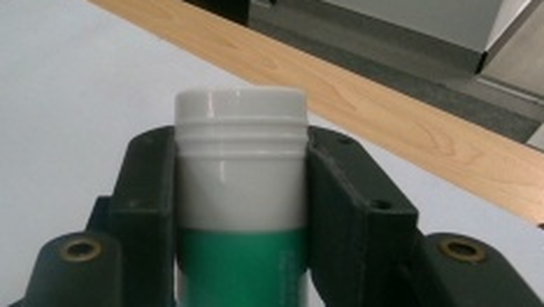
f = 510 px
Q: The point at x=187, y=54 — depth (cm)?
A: Around 44.1cm.
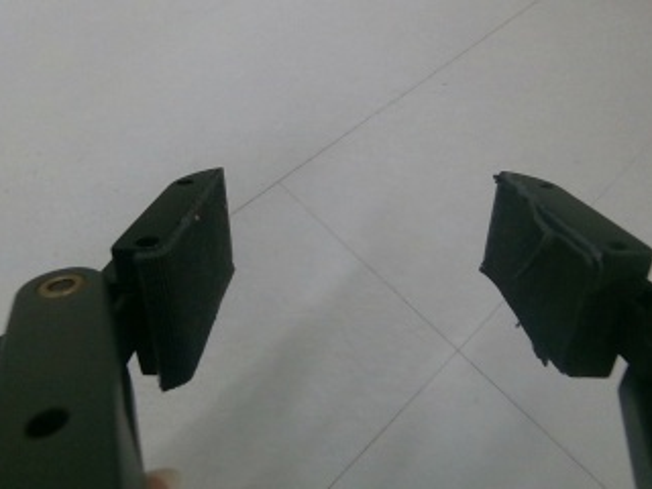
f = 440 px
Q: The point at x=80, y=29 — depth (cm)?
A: Around 22.1cm.
